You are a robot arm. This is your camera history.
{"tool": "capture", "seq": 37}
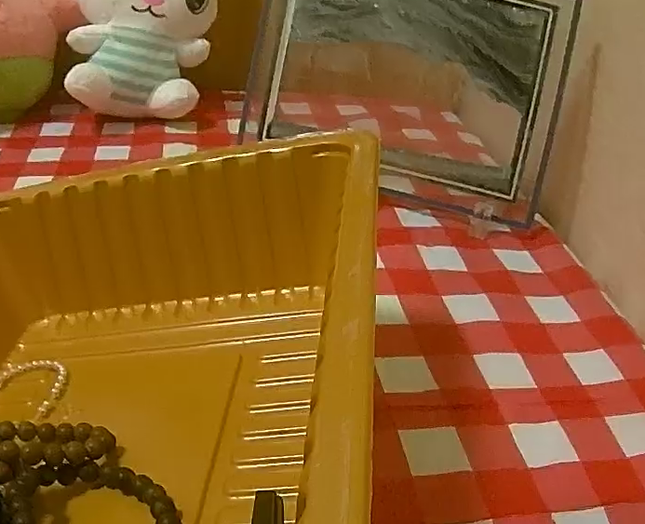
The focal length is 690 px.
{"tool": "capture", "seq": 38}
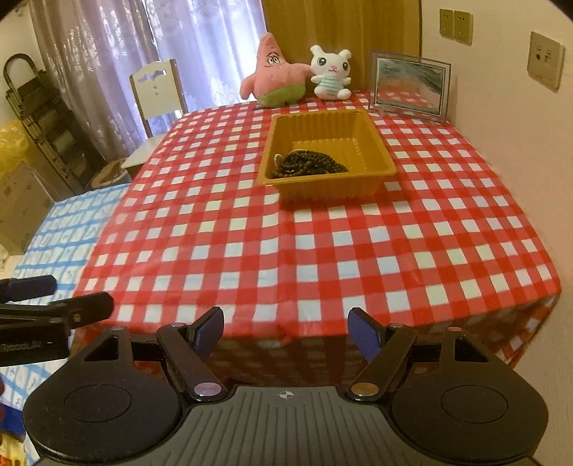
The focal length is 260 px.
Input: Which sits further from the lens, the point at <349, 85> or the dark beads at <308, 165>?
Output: the point at <349, 85>
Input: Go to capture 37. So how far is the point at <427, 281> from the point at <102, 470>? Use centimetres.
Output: 25.0 cm or so.
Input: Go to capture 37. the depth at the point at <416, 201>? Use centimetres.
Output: I'd estimate 48.2 cm.
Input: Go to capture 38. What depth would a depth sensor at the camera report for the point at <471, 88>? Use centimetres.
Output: 43.5 cm from the camera.
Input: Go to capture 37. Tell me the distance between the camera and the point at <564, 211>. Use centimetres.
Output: The camera is 49.4 cm from the point at <564, 211>.
